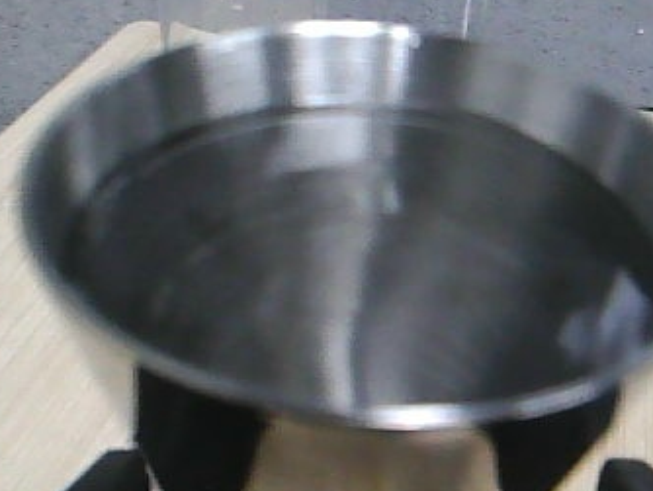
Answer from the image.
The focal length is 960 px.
(1) Depth reading at the surface at column 378, row 198?
Solution: 3.4 inches
(2) Depth reading at the surface at column 36, row 292?
Solution: 9.1 inches
(3) Depth reading at the surface at column 507, row 323?
Solution: 3.3 inches
(4) Depth reading at the surface at column 329, row 227?
Solution: 3.4 inches
(5) Depth reading at the surface at column 444, row 8?
Solution: 16.9 inches
